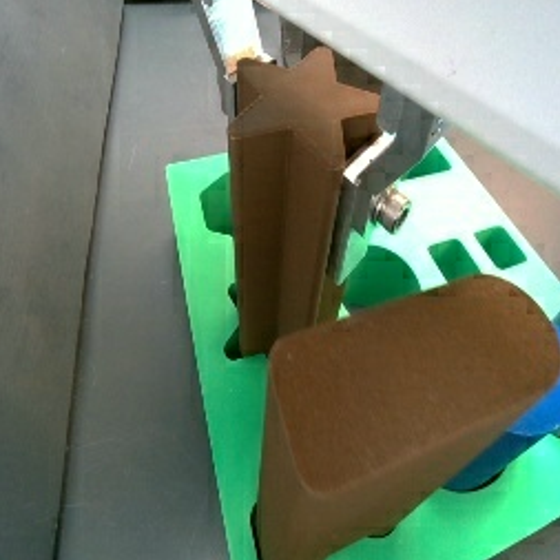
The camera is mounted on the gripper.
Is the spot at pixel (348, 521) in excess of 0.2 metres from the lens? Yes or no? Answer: No.
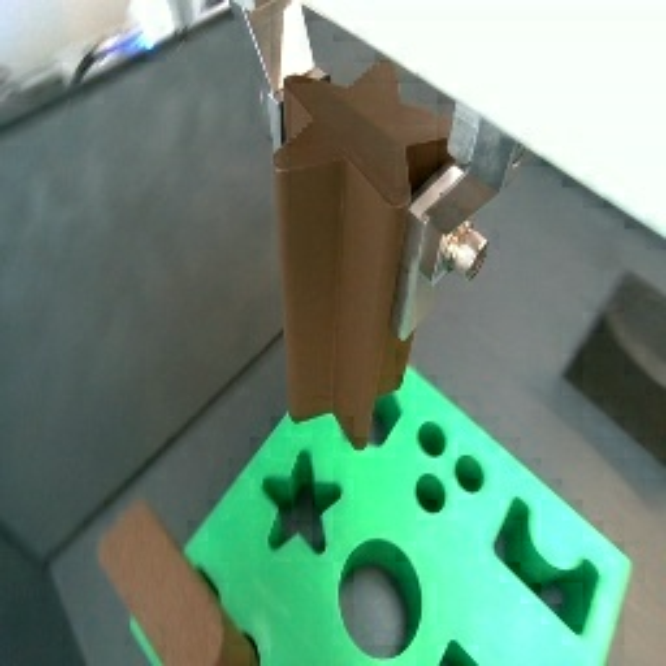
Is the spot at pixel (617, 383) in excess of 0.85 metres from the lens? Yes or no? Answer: No.
